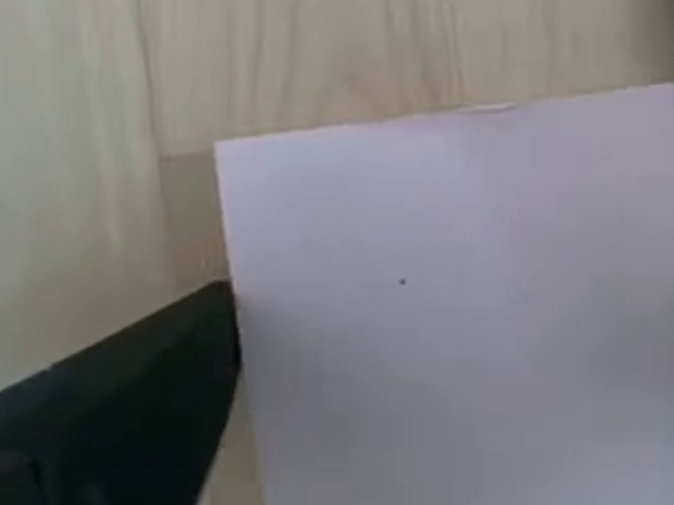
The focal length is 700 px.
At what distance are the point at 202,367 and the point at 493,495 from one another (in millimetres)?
47

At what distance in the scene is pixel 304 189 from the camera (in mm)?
99

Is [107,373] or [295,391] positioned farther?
[295,391]

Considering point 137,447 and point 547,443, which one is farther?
point 547,443

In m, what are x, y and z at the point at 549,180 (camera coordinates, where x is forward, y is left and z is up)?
(0.098, -0.031, 0.010)

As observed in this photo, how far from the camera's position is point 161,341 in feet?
0.290

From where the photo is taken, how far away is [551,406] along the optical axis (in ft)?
0.334

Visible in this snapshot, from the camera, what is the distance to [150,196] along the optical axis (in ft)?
0.329

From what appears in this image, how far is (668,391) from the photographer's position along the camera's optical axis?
0.101 meters

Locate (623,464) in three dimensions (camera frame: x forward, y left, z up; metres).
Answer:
(0.103, -0.043, -0.032)

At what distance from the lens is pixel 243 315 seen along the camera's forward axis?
0.102 m

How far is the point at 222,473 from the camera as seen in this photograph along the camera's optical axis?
0.108m

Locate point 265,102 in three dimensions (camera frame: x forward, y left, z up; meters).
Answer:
(0.098, 0.010, 0.021)

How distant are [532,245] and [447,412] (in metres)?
0.027

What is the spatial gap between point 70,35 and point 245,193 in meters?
0.031

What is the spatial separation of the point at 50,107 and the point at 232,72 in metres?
0.025

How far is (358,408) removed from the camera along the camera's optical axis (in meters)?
0.103

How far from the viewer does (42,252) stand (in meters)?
0.102

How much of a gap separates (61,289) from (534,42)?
0.075 metres

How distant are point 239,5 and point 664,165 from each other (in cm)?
6.4
